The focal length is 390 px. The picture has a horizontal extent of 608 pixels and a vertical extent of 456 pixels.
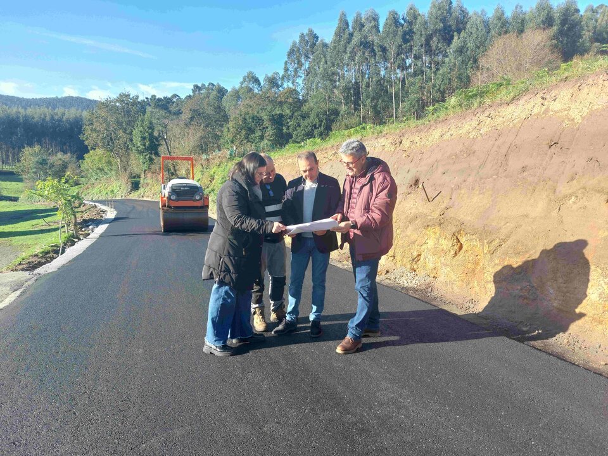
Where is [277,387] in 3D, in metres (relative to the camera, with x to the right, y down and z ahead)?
(-0.23, 1.35, 3.25)

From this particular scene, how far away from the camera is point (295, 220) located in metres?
4.33

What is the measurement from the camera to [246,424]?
2752 mm

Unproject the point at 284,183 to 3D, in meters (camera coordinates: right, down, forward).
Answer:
(-0.22, -0.51, 4.47)

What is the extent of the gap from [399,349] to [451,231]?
10.7ft

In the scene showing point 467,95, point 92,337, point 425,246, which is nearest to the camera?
point 92,337

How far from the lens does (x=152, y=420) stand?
9.17 ft

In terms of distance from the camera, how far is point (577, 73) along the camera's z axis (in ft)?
21.9

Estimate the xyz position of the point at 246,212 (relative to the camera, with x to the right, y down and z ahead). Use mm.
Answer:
(-557, -149, 3703)

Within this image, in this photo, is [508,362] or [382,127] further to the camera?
[382,127]

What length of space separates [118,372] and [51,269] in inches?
222

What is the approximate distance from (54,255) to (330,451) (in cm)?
1236

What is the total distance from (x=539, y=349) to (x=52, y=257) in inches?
499

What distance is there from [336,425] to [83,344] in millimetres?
2936

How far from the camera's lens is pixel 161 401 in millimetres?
3031

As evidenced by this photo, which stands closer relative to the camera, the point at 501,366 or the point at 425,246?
the point at 501,366

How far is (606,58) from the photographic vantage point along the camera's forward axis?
6.38 m

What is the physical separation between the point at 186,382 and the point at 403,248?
517 cm

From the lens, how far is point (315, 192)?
14.0 feet

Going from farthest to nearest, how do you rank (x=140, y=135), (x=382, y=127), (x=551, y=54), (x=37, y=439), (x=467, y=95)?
(x=140, y=135), (x=551, y=54), (x=382, y=127), (x=467, y=95), (x=37, y=439)

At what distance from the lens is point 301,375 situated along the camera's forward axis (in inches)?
136

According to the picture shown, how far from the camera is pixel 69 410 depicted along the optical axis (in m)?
2.92

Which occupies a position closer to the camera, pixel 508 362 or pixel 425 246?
pixel 508 362
